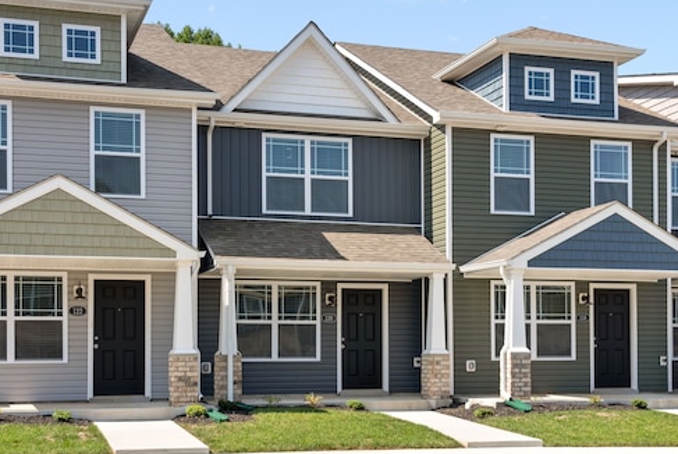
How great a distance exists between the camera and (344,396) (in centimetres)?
2068

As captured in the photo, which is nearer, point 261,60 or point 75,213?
point 75,213

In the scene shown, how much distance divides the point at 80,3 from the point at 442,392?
10134 millimetres

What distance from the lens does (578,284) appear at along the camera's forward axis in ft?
72.8

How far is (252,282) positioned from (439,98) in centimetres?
582

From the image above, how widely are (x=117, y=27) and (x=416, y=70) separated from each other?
7.94m

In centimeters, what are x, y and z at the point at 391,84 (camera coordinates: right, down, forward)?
(119, -322, 2327)

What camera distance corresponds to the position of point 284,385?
2082 centimetres

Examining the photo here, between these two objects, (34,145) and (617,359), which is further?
(617,359)

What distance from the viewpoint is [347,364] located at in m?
21.4

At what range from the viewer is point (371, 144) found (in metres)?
21.8

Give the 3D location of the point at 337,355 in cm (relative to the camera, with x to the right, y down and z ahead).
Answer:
(-3, 266, 2122)

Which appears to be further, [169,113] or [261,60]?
[261,60]

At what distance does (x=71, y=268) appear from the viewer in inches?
736

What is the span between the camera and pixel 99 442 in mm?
14635

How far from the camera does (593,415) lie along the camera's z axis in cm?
1836

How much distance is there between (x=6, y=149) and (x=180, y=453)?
744cm

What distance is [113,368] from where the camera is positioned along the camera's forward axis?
19.4 metres

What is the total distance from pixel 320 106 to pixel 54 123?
5617 mm

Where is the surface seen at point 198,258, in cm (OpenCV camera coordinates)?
(-248, 55, 1811)

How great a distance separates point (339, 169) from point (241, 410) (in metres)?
6.10
